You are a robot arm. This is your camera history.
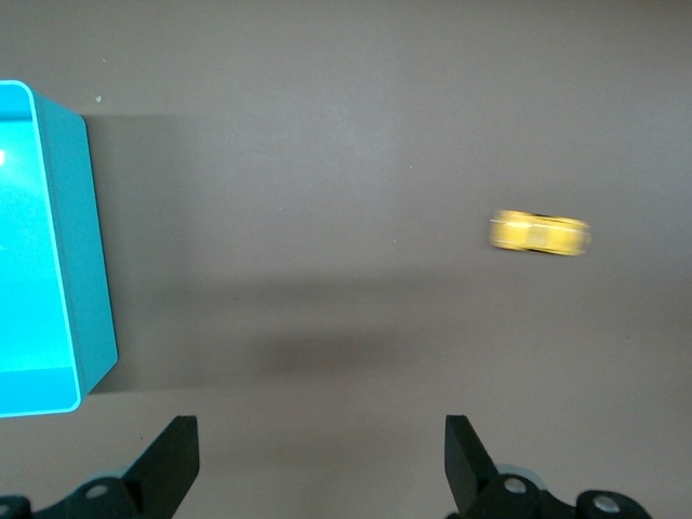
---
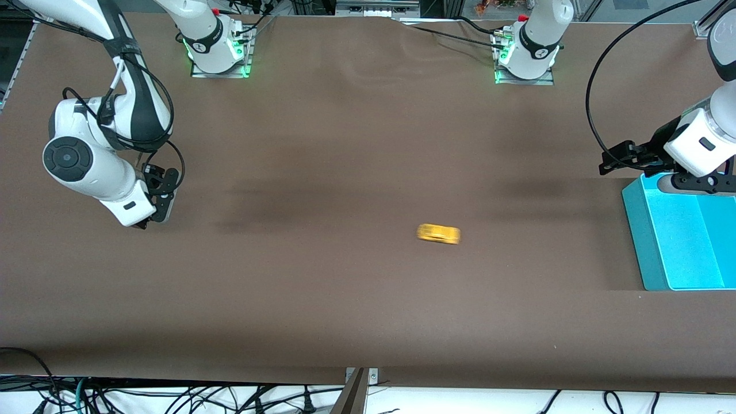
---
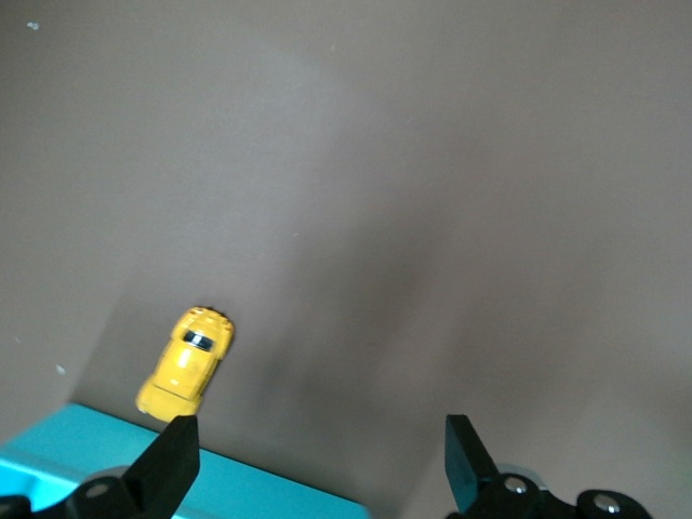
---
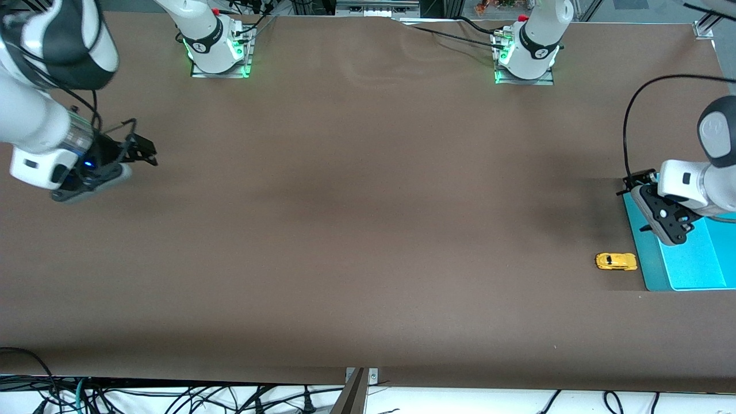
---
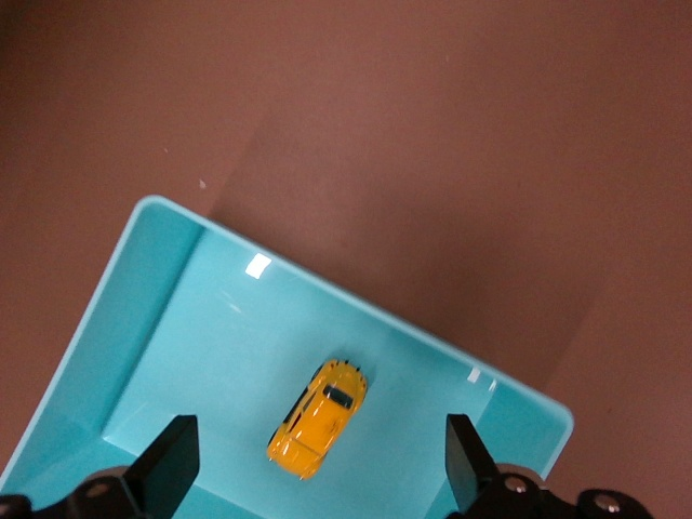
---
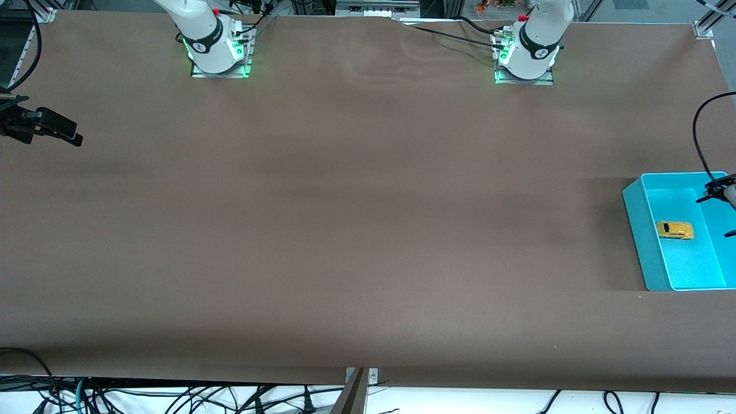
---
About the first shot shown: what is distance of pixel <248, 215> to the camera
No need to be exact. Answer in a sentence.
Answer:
Relative to the camera, pixel <248, 215> sits at a depth of 50 cm.
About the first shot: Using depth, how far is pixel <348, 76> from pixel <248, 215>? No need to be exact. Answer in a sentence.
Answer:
Taking depth into account, pixel <348, 76> and pixel <248, 215> are 20 cm apart.
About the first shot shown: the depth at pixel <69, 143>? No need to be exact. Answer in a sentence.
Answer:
The camera sees pixel <69, 143> at a depth of 43 cm.
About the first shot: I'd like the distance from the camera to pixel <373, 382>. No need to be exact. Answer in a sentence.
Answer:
Pixel <373, 382> sits 56 cm from the camera.
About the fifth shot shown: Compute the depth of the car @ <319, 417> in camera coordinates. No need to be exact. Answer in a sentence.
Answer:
Looking through the camera, the car @ <319, 417> is about 32 cm away.
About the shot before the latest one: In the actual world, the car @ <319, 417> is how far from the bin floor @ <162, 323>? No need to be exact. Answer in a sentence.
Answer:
Taking depth into account, the car @ <319, 417> and the bin floor @ <162, 323> are 15 cm apart.
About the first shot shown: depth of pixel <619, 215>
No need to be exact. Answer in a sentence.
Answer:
Pixel <619, 215> sits 53 cm from the camera.
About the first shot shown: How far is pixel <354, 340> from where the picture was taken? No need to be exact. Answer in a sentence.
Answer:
The camera sees pixel <354, 340> at a depth of 54 cm.
